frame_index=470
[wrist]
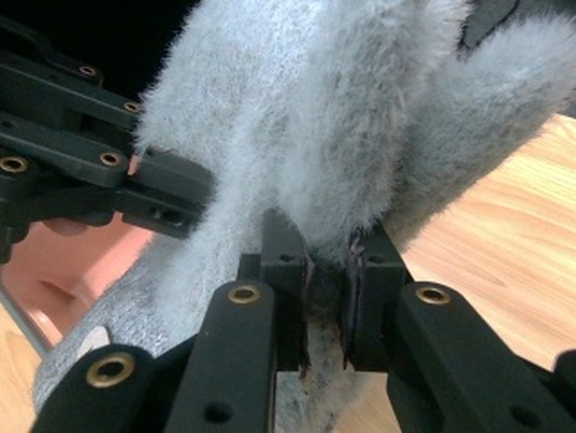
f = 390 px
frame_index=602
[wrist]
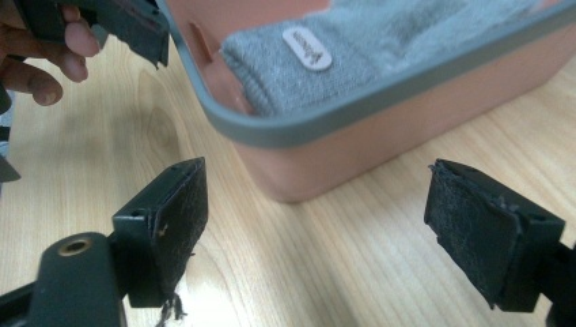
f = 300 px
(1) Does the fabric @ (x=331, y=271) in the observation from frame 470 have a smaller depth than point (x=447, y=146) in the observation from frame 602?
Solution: yes
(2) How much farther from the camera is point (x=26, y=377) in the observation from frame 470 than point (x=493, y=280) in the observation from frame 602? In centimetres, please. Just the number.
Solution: 25.1
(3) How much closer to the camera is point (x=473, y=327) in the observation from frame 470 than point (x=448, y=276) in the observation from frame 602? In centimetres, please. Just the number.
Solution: 9.6
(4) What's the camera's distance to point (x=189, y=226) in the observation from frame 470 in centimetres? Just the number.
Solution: 12.9
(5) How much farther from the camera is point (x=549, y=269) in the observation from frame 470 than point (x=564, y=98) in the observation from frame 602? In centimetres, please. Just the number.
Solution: 8.4
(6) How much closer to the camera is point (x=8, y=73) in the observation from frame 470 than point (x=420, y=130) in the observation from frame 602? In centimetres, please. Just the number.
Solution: 5.9
